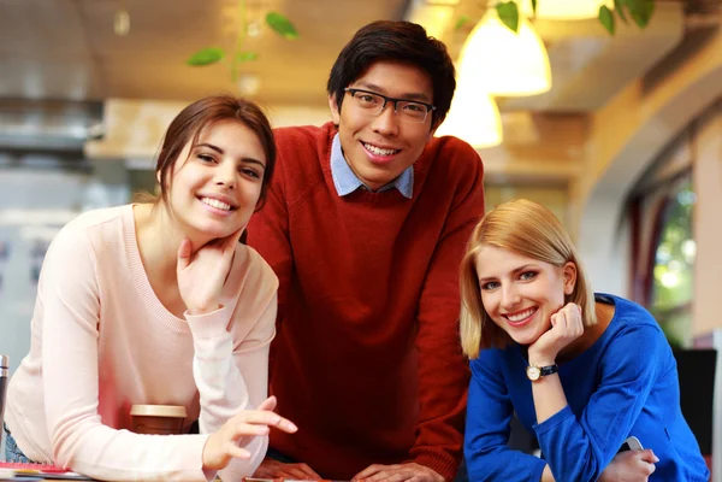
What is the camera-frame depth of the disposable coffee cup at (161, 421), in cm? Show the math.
Edges: (130, 414), (186, 416)
Physical size across the line of sight ≈ 6.9 cm
Size in the image = √((186 - 130)² + (416 - 414)²) = 56 px
Focal length ≈ 1640 px
Distance from the camera = focal length · physical size / size in the image = 1640 · 6.9 / 56 = 202.1 cm
